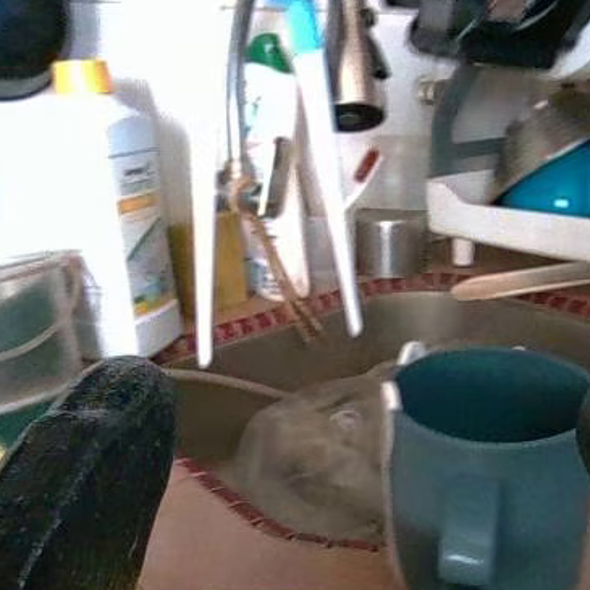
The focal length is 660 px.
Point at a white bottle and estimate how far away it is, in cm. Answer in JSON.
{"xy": [107, 139], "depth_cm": 45.6}
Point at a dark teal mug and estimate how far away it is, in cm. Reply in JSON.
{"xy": [487, 480], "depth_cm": 21.2}
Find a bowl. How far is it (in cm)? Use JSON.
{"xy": [574, 117], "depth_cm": 68.9}
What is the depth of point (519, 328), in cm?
64.4
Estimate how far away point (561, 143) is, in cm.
67.5
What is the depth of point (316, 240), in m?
0.65
